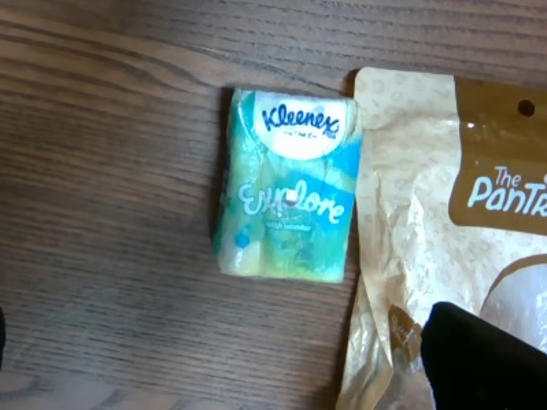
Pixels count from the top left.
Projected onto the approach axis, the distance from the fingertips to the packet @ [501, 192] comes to 90 millimeters.
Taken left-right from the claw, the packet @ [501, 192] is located 123 millimeters right.
